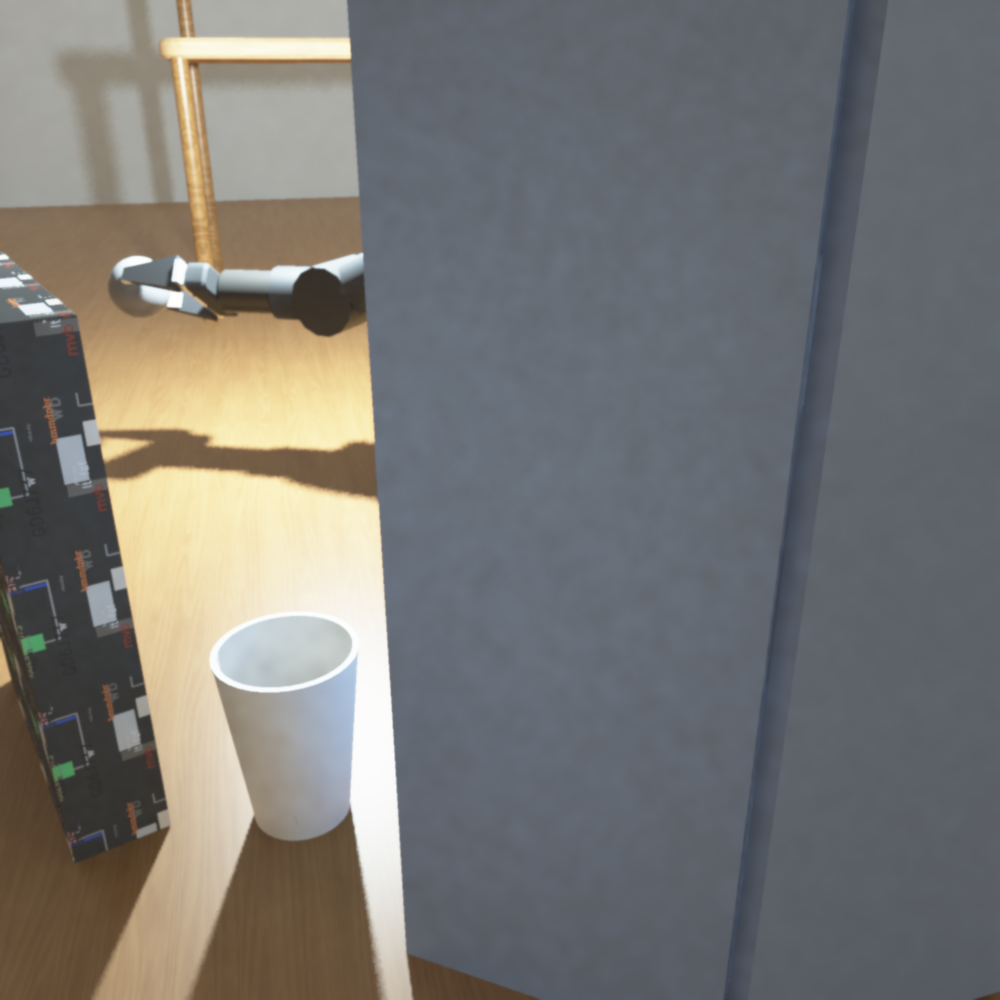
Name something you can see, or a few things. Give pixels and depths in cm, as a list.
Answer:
- ball (136, 294): 100.5 cm

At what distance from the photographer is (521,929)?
431 millimetres

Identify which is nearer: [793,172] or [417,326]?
[793,172]

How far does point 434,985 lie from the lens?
1.481ft

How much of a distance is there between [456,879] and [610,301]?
0.275 meters

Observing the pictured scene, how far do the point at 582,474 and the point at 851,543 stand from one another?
0.301ft

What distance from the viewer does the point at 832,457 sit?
0.296m

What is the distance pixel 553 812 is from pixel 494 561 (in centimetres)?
11.6

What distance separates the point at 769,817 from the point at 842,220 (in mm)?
215

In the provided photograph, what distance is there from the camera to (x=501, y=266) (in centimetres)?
31.6

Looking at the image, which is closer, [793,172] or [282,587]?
[793,172]

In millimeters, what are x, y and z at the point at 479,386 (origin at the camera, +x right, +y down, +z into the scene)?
(-7, -40, 336)

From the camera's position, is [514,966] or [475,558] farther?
[514,966]

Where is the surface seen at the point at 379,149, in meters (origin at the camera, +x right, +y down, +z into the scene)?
(-0.040, -0.116, 0.316)

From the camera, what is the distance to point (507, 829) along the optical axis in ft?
1.349

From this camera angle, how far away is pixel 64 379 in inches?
17.19

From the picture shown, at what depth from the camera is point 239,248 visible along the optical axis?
8.129ft

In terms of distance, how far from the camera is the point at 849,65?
262mm
